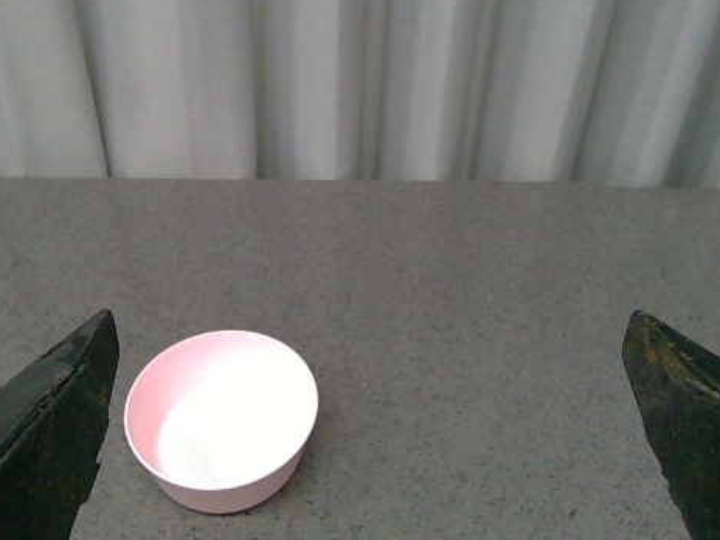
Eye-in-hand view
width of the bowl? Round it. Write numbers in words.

twelve centimetres

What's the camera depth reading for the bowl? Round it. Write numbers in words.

forty-four centimetres

